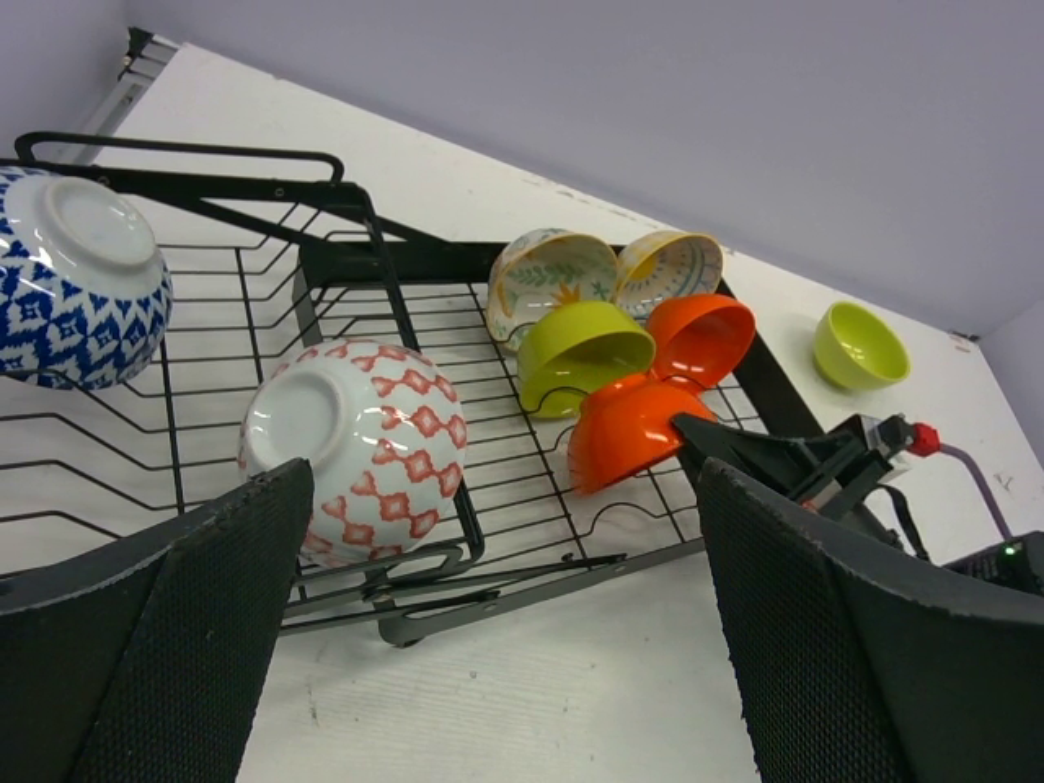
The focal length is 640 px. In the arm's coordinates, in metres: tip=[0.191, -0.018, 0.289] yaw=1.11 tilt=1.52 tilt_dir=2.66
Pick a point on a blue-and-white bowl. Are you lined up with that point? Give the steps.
Blue-and-white bowl: at (85, 278)
Where the gripper would land if lowered vertically: (325, 733)
Gap right in the image ≈ -0.151 m
Gap up in the image ≈ 0.137 m
Image right, in the arm's axes = (cos(yaw), sin(yaw)) = (cos(1.11), sin(1.11)) = (0.445, 0.896)
Image up, in the arm's axes = (-sin(yaw), cos(yaw)) = (-0.896, 0.445)
Move = gap right * image right + gap up * image up = -0.151 * (0.445, 0.896) + 0.137 * (-0.896, 0.445) = (-0.190, -0.074) m
Goal = tip + move = (0.191, -0.018) + (-0.190, -0.074) = (0.001, -0.092) m
Distance to move = sqrt((-0.190)^2 + (-0.074)^2) = 0.204 m
Lined up (within 0.02 m)? 0.204 >= 0.02, so no
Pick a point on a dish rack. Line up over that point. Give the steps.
Dish rack: at (314, 268)
Where the gripper would land if lowered vertically: (325, 733)
Gap right in the image ≈ -0.071 m
Gap up in the image ≈ 0.277 m
Image right, in the arm's axes = (cos(yaw), sin(yaw)) = (cos(1.11), sin(1.11)) = (0.445, 0.896)
Image up, in the arm's axes = (-sin(yaw), cos(yaw)) = (-0.896, 0.445)
Move = gap right * image right + gap up * image up = -0.071 * (0.445, 0.896) + 0.277 * (-0.896, 0.445) = (-0.280, 0.060) m
Goal = tip + move = (0.191, -0.018) + (-0.280, 0.060) = (-0.089, 0.042) m
Distance to move = sqrt((-0.280)^2 + 0.060^2) = 0.286 m
Lined up before moving (within 0.02 m)? 0.286 >= 0.02, so no
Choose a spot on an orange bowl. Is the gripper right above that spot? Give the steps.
Orange bowl: at (625, 433)
Where the gripper would land if lowered vertically: (325, 733)
Gap right in the image ≈ 0.135 m
Gap up in the image ≈ 0.155 m
Image right, in the arm's axes = (cos(yaw), sin(yaw)) = (cos(1.11), sin(1.11)) = (0.445, 0.896)
Image up, in the arm's axes = (-sin(yaw), cos(yaw)) = (-0.896, 0.445)
Move = gap right * image right + gap up * image up = 0.135 * (0.445, 0.896) + 0.155 * (-0.896, 0.445) = (-0.079, 0.190) m
Goal = tip + move = (0.191, -0.018) + (-0.079, 0.190) = (0.112, 0.172) m
Distance to move = sqrt((-0.079)^2 + 0.190^2) = 0.206 m
Lined up (within 0.02 m)? 0.206 >= 0.02, so no
